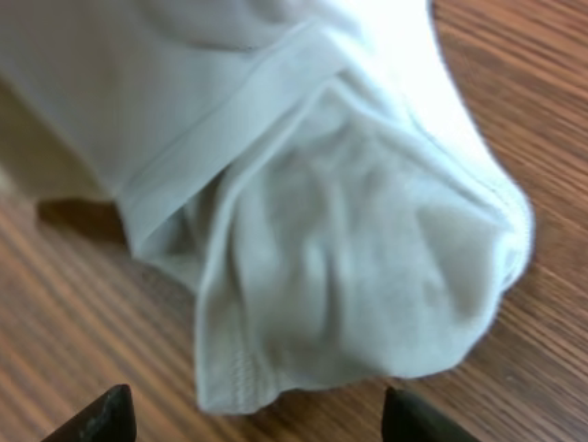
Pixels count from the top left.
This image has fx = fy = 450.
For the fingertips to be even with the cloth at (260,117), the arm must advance 5.7 cm.
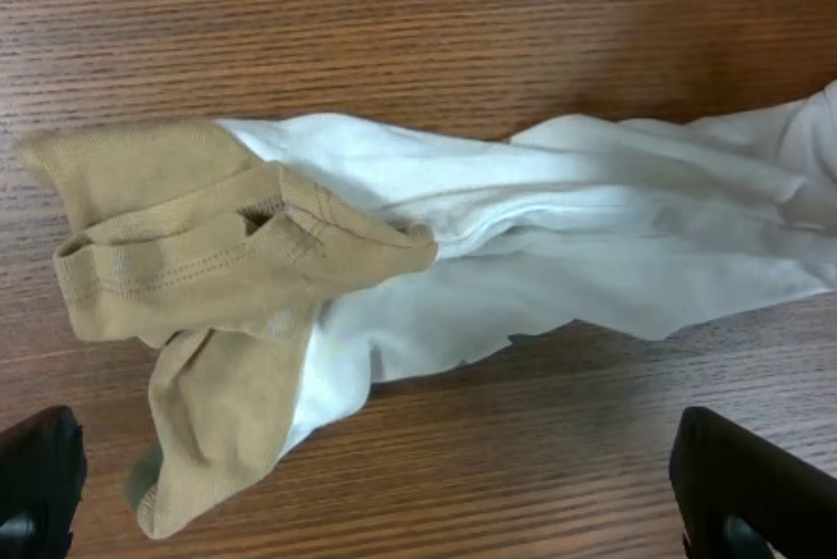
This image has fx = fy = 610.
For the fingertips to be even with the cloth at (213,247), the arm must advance 9.1 cm.
